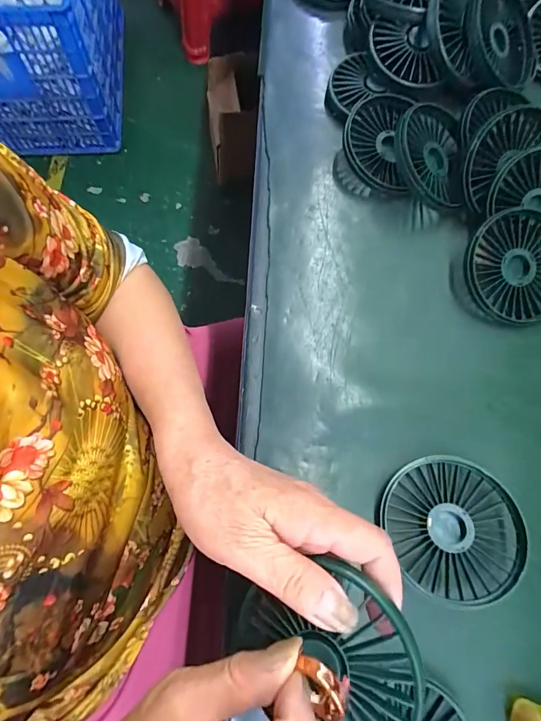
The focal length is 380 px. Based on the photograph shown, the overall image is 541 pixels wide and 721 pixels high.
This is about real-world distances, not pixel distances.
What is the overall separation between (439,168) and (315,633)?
0.352 metres

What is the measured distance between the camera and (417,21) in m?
0.345

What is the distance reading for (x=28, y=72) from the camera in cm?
86.0

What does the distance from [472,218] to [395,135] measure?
10.1cm

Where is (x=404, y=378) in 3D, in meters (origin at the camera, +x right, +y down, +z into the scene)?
(0.100, 0.013, 0.288)

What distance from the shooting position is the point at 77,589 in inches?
8.27

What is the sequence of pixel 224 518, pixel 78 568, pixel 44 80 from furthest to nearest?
pixel 44 80
pixel 78 568
pixel 224 518

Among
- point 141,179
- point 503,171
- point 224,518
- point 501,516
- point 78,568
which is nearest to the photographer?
point 224,518

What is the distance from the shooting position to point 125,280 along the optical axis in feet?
0.957

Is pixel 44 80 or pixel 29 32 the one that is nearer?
pixel 29 32

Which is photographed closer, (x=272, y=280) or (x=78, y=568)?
(x=78, y=568)

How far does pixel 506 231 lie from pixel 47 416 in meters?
0.345

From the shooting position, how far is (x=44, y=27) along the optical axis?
769 millimetres

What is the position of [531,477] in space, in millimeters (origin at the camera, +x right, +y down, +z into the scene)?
(190, 85, 285)

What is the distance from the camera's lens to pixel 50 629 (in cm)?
19.4

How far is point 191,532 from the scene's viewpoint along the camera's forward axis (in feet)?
0.607

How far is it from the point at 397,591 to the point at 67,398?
0.636 ft

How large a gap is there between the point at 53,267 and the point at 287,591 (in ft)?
0.732

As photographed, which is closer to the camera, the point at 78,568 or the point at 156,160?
the point at 78,568

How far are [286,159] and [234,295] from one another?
0.750 metres

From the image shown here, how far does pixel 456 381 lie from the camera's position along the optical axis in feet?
0.971

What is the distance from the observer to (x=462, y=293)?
30.8cm

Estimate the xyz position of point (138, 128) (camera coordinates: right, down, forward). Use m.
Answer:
(-0.425, -0.747, 1.181)
